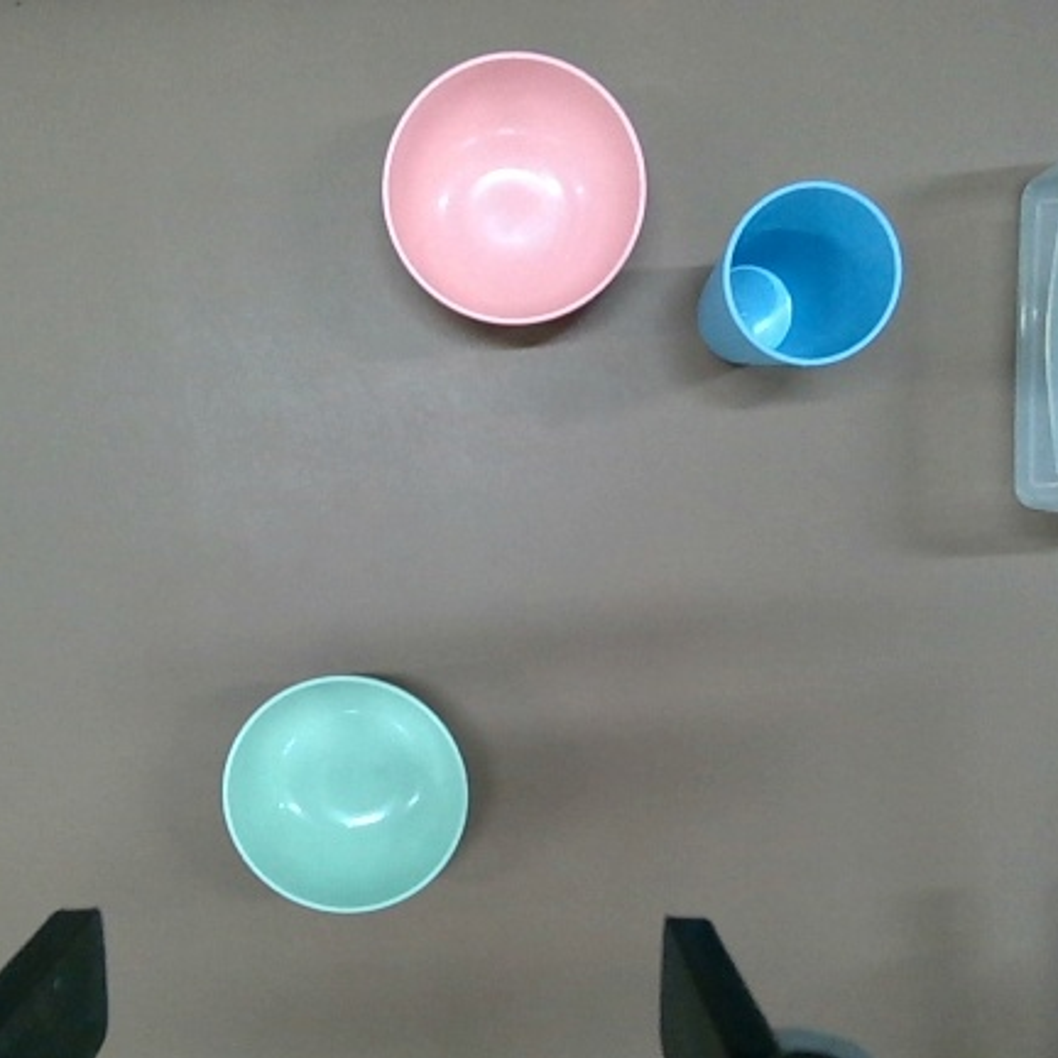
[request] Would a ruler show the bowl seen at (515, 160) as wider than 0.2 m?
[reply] no
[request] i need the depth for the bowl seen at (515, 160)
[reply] 52.0 cm
